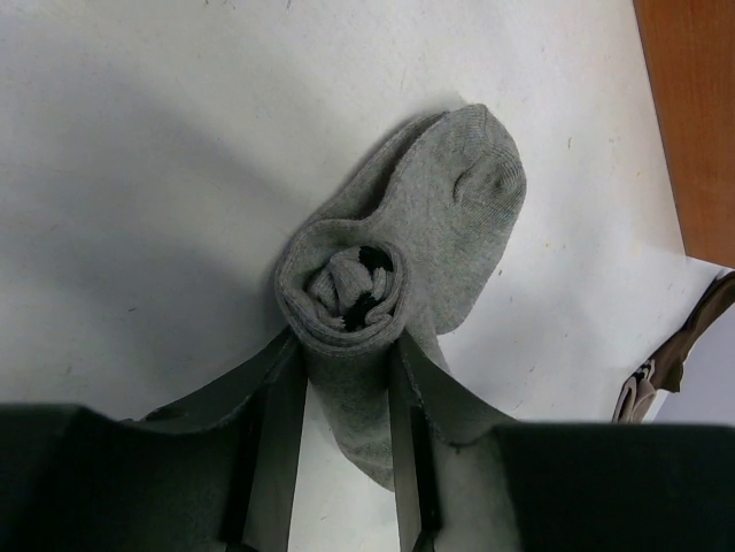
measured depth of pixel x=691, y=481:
3.1 centimeters.
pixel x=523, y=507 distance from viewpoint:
3.0 centimeters.
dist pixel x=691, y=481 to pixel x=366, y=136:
13.3 centimeters.
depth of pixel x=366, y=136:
14.7 centimeters.
